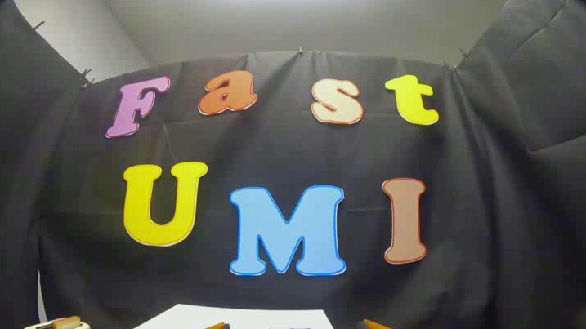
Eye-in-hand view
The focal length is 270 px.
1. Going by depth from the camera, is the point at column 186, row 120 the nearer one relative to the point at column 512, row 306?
No.
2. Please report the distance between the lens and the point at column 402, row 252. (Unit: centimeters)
71.1 centimetres.
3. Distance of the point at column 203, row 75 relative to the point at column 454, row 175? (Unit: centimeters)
104.9 centimetres.
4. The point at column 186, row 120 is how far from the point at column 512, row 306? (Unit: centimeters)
129.0 centimetres.
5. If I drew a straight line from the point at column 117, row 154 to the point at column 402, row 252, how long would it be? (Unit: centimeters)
106.5 centimetres.
